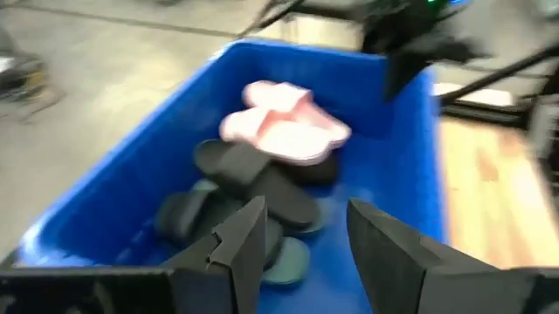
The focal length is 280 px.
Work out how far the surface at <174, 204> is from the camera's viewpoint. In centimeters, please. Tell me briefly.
Maybe 44.7cm.
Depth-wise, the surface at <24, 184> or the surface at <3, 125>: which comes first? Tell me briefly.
Pretty sure it's the surface at <24, 184>.
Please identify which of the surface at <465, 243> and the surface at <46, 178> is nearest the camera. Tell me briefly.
Going with the surface at <465, 243>.
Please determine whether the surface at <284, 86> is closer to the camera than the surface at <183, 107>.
No.
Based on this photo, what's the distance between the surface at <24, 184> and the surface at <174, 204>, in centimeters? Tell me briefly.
I'd say 168.2cm.
